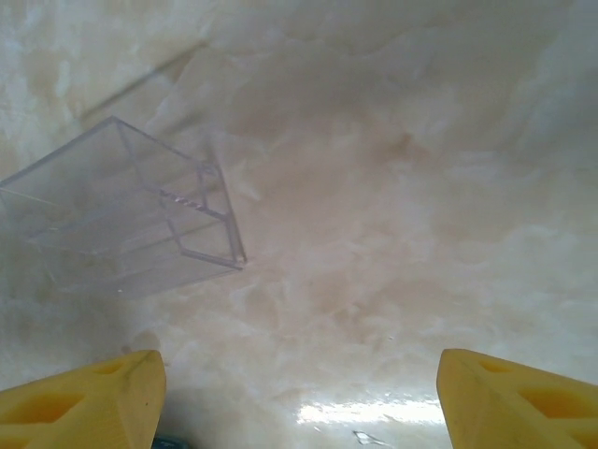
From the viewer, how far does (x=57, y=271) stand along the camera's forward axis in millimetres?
290

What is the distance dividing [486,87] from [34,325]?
37.2 centimetres

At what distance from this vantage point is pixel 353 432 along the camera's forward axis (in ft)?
0.652

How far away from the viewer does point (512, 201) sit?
0.514 feet

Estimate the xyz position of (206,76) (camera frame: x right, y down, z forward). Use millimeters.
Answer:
(-54, -89, 213)

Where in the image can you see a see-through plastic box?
(121, 215)

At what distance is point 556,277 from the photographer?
153mm

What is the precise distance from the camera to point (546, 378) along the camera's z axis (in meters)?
0.072

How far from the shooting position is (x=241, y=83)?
204 millimetres

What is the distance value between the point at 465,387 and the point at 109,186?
252 millimetres

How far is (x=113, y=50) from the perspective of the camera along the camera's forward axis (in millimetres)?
241

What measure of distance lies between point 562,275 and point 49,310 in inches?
13.87

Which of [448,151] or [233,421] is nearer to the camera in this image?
[448,151]

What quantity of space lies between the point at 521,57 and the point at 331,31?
8.6 cm

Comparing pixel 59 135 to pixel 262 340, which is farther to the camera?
pixel 59 135

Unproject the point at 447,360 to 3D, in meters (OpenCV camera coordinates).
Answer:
(0.036, 0.032, 0.088)

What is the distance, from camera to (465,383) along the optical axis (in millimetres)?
79

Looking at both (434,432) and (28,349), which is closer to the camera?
(434,432)
